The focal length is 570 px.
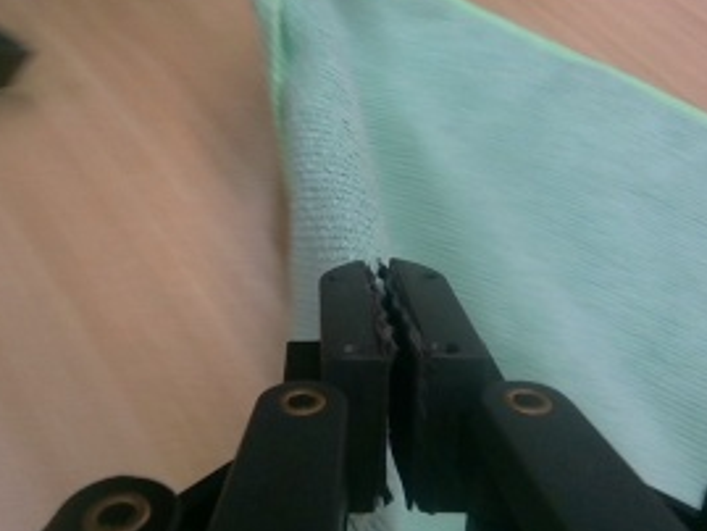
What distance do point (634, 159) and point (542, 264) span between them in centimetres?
6.3

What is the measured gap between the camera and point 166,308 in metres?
0.175

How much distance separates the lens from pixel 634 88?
237mm

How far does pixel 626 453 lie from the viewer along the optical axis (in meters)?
0.168

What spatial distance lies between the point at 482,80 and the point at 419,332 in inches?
6.83

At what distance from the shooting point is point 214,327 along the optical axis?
0.174 m

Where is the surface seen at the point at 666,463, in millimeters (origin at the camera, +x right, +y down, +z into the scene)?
(90, 58, 167)

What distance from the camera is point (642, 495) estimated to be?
2.25 inches

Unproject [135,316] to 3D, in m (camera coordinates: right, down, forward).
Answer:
(-0.068, 0.016, 0.173)

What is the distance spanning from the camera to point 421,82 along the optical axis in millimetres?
227

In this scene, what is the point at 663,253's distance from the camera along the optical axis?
0.201 metres

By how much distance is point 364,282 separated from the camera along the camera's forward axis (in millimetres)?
104

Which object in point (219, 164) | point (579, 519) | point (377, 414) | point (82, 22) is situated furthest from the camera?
point (82, 22)

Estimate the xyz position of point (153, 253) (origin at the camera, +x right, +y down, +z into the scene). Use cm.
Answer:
(-6.5, -0.4, 18.4)

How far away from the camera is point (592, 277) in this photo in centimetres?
19.4

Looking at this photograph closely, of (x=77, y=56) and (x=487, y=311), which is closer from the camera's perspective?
(x=487, y=311)

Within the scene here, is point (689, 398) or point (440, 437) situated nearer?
point (440, 437)

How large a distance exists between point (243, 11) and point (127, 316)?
141 mm

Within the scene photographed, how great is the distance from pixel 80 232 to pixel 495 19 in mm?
189

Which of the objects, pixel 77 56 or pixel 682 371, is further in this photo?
pixel 77 56

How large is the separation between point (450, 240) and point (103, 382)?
11.9 cm

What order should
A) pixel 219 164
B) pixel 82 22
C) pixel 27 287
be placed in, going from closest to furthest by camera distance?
1. pixel 27 287
2. pixel 219 164
3. pixel 82 22

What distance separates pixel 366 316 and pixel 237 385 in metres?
0.089
